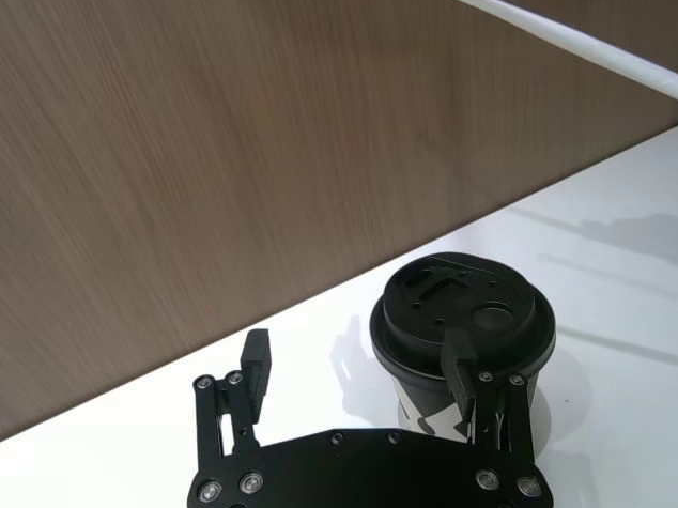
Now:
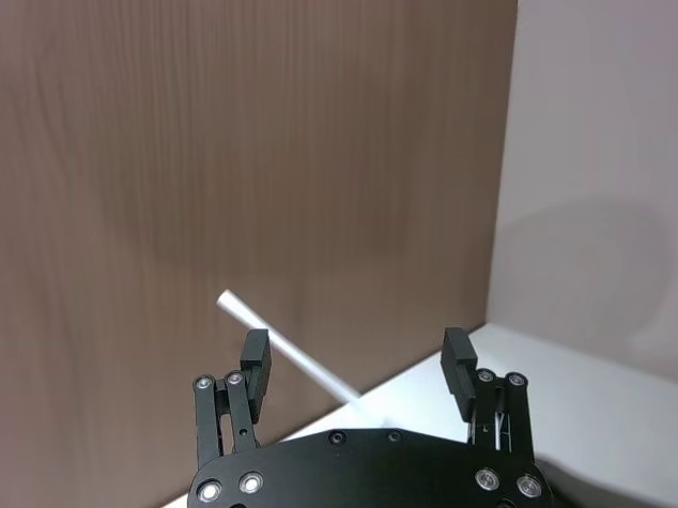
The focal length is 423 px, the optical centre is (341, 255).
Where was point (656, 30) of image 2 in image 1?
out of view
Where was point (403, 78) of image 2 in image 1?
out of view
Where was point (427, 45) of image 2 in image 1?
out of view
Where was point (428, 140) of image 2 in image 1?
out of view
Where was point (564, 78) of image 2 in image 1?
out of view
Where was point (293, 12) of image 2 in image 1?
out of view
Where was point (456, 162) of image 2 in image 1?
out of view
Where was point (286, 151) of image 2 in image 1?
out of view
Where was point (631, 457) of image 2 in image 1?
out of view
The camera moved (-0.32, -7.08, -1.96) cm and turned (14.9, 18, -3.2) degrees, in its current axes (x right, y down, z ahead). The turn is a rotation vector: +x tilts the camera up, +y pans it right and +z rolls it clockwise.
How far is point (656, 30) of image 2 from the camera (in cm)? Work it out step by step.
Match in image 1: out of view, so can't triangulate
Depth by eye ~ 44.7 cm
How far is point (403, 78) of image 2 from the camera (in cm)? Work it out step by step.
Match in image 1: out of view, so can't triangulate
Depth by eye ~ 41.2 cm
